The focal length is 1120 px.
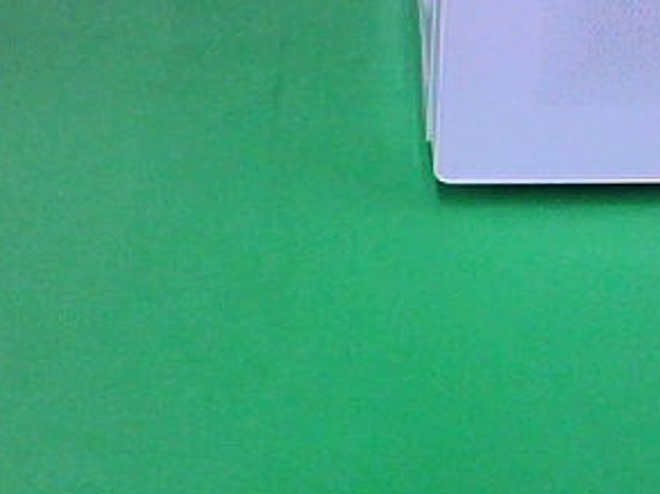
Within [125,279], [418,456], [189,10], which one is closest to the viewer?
[418,456]

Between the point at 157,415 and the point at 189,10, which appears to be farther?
the point at 189,10

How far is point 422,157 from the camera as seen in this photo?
1.783 feet

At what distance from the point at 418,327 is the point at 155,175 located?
16.3 centimetres

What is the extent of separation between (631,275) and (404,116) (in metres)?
0.152

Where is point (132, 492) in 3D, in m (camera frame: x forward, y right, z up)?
(0.417, -0.073, -0.091)

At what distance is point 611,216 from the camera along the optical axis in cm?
50.2

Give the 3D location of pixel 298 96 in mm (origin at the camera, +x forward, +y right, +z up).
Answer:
(587, -16, 78)

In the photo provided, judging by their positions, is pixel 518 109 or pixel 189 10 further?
pixel 189 10

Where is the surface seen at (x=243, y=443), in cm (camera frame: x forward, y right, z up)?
(42.8, -3.3, -7.5)

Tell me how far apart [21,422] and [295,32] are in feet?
0.921

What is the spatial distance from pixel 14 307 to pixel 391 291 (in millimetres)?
162

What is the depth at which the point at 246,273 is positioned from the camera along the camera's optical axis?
1.625ft

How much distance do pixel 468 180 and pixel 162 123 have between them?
0.549 feet

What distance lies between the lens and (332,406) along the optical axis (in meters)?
0.437

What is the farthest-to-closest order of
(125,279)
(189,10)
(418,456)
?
(189,10) → (125,279) → (418,456)

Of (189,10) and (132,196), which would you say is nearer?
(132,196)

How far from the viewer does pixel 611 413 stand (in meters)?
0.424

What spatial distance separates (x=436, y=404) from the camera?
1.423ft

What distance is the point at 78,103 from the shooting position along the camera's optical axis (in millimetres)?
597

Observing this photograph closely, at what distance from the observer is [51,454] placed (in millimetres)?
433

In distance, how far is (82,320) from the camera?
483 mm

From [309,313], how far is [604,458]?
5.45 inches
